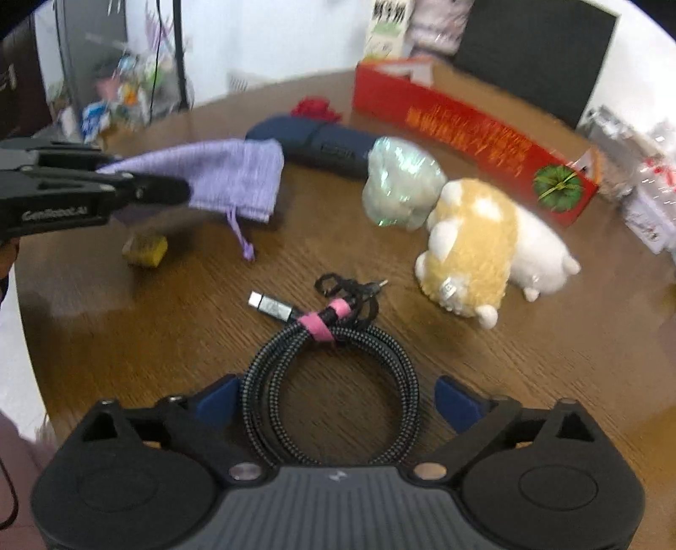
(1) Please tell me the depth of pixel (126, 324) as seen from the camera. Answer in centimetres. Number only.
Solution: 16.8
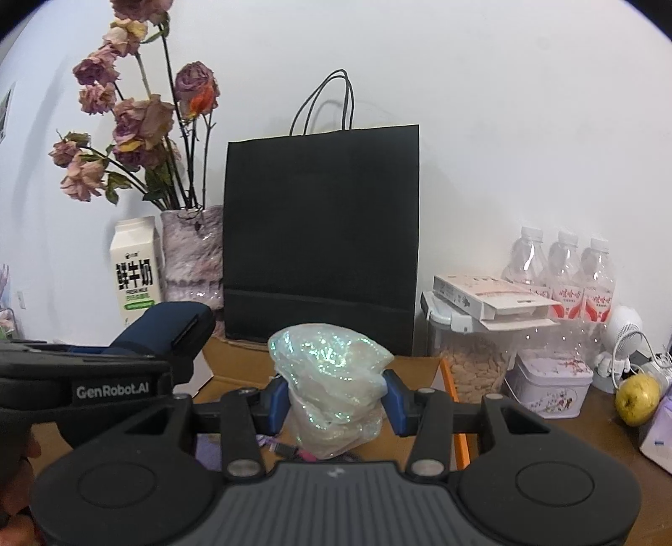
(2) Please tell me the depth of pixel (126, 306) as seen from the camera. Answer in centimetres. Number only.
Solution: 39.0
